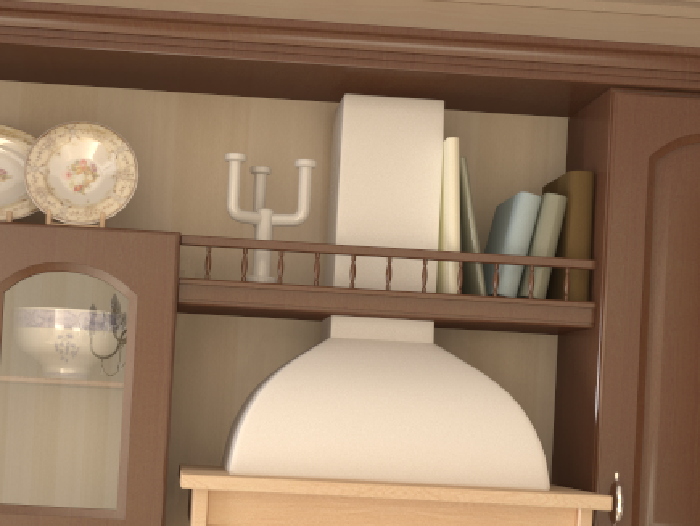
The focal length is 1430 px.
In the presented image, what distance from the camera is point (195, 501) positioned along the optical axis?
8.02 feet

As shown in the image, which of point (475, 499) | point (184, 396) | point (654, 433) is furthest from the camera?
point (184, 396)

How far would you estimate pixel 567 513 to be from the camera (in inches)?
100

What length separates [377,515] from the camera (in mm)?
2497

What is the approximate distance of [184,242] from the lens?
2.66m

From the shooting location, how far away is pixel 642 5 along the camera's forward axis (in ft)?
10.0

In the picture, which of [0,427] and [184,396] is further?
[184,396]

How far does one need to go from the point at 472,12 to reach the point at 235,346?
0.85 m

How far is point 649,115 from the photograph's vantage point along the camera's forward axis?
2.75m

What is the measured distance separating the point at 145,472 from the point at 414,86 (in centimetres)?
91

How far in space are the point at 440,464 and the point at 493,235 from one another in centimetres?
56

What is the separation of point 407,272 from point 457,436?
0.36 metres

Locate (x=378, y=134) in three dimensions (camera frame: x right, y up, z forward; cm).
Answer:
(5, 25, 280)

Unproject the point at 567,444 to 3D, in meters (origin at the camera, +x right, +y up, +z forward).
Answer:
(0.43, -0.36, 2.87)

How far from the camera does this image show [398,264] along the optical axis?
2783 millimetres

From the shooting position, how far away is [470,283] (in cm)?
283

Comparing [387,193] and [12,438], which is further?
[387,193]

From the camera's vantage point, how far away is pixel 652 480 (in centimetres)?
269

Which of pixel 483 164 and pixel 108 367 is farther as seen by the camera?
pixel 483 164

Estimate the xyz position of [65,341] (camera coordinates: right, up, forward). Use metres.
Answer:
(-0.52, -0.14, 2.58)

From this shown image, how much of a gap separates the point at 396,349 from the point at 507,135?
569mm

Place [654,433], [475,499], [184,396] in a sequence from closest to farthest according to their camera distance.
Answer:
1. [475,499]
2. [654,433]
3. [184,396]

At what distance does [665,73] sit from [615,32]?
13.2 inches
